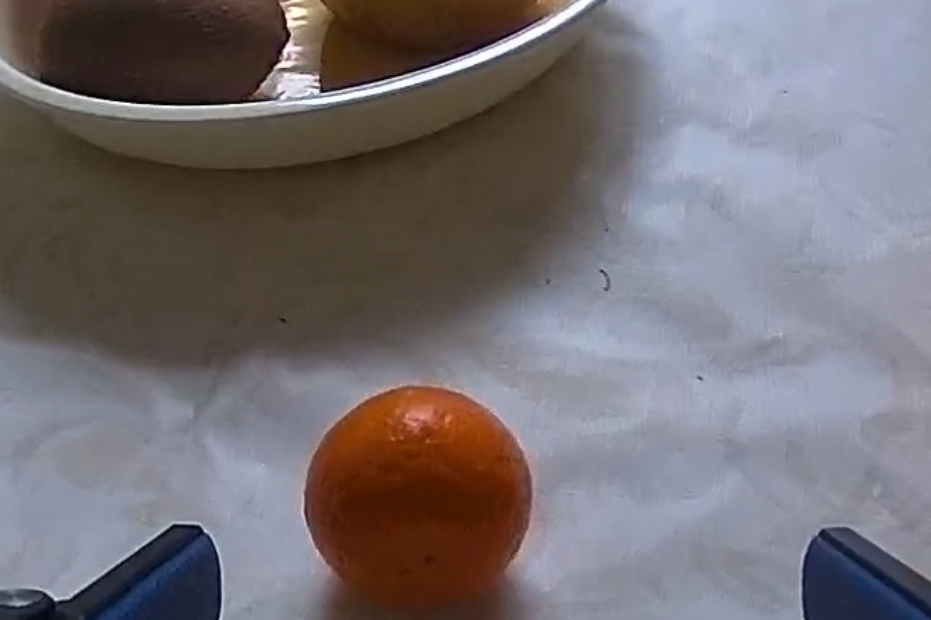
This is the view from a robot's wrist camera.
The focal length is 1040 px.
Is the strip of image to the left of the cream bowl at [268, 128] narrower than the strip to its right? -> Yes
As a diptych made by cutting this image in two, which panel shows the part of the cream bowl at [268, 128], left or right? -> Left
